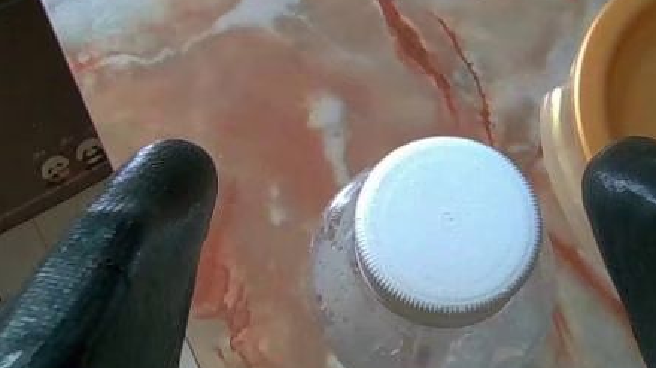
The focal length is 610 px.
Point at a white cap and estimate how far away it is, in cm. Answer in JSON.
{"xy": [448, 230], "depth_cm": 9.5}
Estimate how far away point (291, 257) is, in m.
0.222
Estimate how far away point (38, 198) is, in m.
0.938
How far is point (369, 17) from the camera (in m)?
0.267
